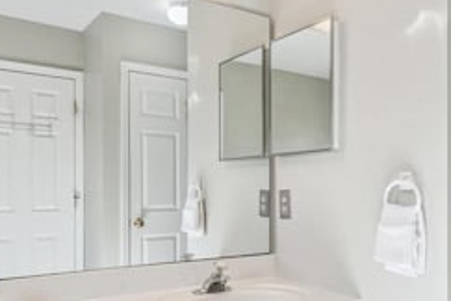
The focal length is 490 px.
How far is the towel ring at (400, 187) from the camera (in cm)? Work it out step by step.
Opposite edges: (383, 193), (421, 193)
Physical size: about 12.9 cm
Size in the image = 421 - 383 = 38 px
Distance from the camera = focal length * physical size / size in the image = 490 * 12.9 / 38 = 166.3 cm
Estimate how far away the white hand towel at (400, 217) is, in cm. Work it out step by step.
Opposite edges: (401, 172), (401, 276)
Physical size: about 34.7 cm
Size in the image = 276 - 172 = 104 px
Distance from the camera = focal length * physical size / size in the image = 490 * 34.7 / 104 = 163.5 cm
